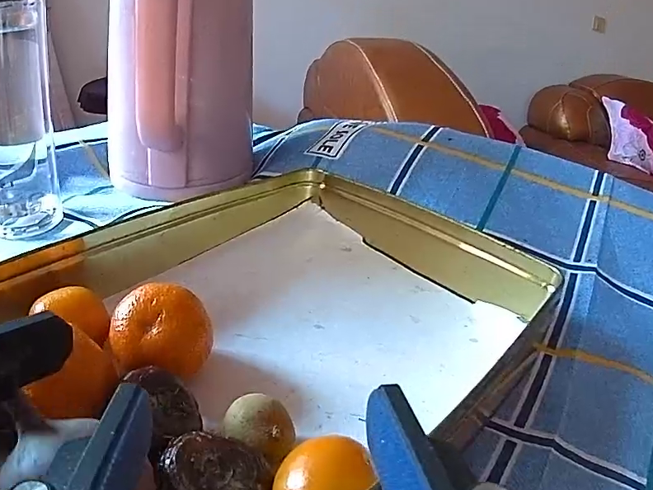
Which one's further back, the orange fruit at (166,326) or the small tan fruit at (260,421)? The orange fruit
